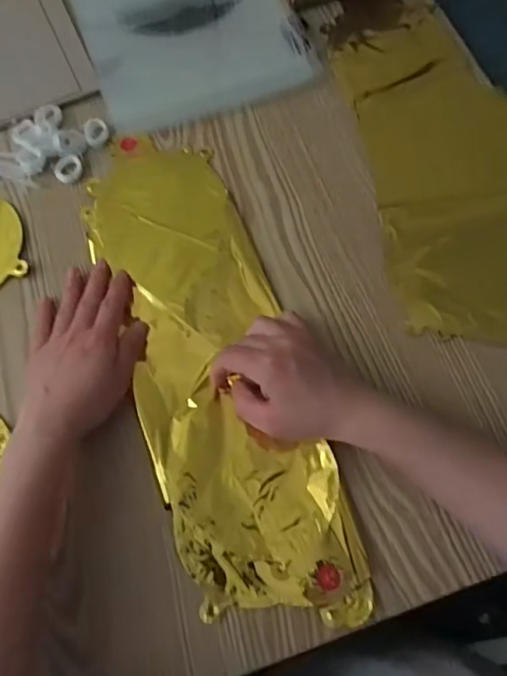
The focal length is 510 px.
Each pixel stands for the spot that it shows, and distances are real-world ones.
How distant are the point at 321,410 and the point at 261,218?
0.191m

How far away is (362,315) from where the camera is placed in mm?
434

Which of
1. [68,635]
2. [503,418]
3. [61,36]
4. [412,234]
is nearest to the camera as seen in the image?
[68,635]

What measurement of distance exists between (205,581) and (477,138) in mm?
449

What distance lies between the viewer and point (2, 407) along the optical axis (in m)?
0.417

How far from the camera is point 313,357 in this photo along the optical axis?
37.4 centimetres

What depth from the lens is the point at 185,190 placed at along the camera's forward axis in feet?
1.530

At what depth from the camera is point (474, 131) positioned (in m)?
0.479

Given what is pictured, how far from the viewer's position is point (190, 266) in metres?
0.444

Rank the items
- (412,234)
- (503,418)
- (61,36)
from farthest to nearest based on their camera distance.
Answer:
(61,36) → (412,234) → (503,418)

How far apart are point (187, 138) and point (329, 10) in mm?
218

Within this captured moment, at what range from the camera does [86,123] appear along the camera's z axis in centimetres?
48.1

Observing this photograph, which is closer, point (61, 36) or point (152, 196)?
point (152, 196)

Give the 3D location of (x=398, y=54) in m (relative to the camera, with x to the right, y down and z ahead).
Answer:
(0.148, -0.291, 0.505)

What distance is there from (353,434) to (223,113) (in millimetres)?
334

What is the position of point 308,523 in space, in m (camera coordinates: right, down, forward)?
(0.039, 0.131, 0.379)

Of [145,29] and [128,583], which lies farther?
[145,29]

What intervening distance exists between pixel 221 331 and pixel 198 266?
62mm

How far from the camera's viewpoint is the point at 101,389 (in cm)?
37.9

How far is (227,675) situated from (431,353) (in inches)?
10.77

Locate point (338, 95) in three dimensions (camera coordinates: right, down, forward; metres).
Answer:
(0.085, -0.242, 0.494)

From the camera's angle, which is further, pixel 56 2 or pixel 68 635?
pixel 56 2

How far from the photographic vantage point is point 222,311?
0.433 meters
